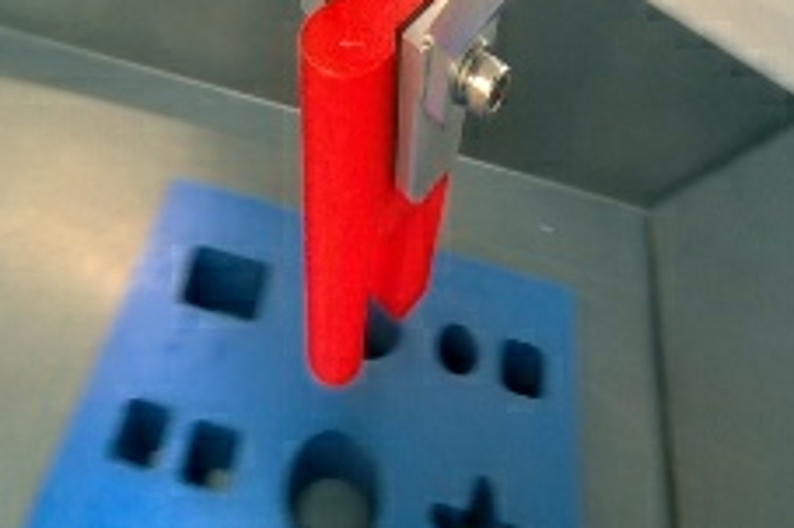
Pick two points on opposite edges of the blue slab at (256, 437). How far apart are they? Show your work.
Real size ~ 23.4 cm
Opposite edges: (68, 437), (575, 437)
Size in the image = 575 - 68 = 507 px
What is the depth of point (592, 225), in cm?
38.4
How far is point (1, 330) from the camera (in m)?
0.318
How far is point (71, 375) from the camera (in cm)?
30.8
